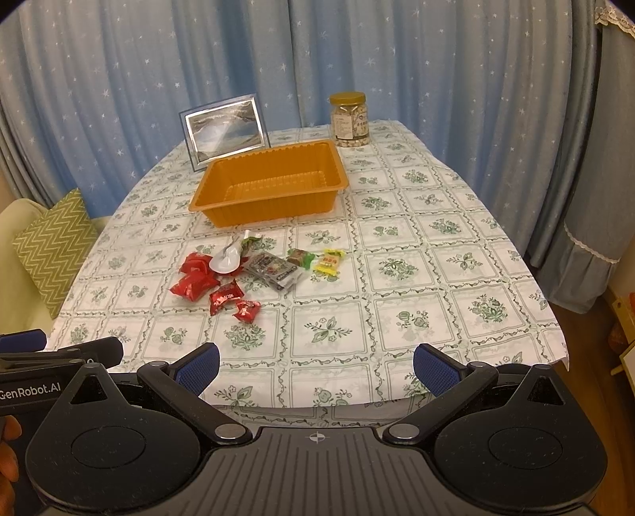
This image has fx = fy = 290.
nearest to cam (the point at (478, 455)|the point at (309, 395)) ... The point at (478, 455)
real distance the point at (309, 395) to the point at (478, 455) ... 254 millimeters
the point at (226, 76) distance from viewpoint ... 799 millimeters
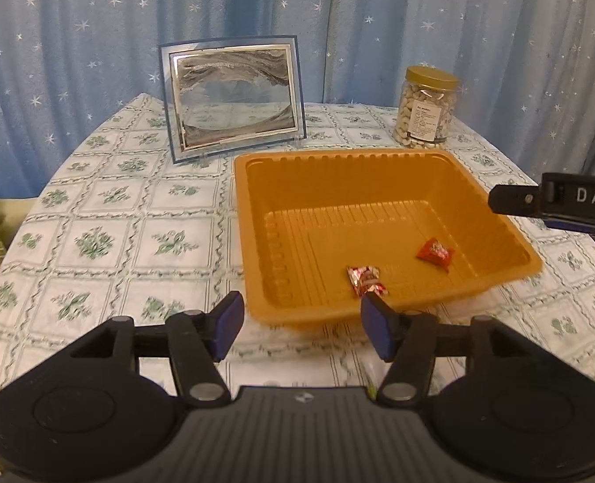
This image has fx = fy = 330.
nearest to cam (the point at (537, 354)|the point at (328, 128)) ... The point at (537, 354)
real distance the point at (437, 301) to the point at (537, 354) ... 186 millimeters
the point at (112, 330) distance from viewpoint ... 85 millimeters
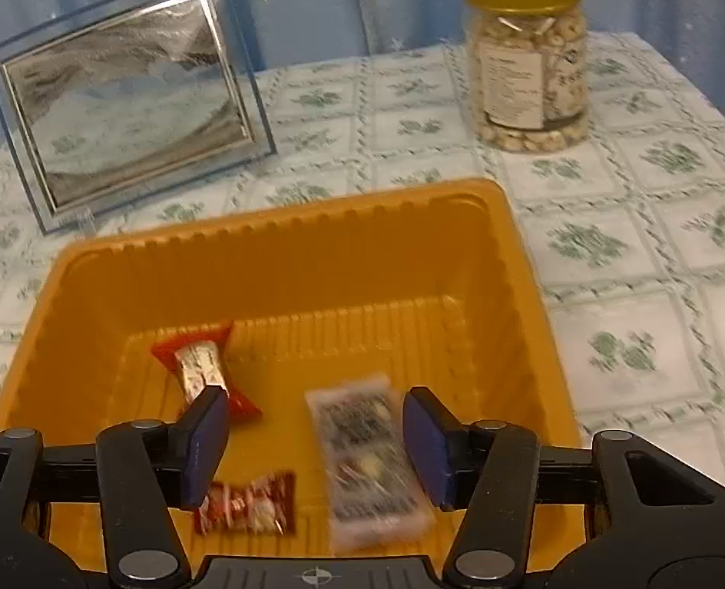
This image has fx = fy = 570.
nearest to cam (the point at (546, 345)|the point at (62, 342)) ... The point at (546, 345)
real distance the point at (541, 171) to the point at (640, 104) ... 145 millimeters
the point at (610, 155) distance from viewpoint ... 412 millimeters
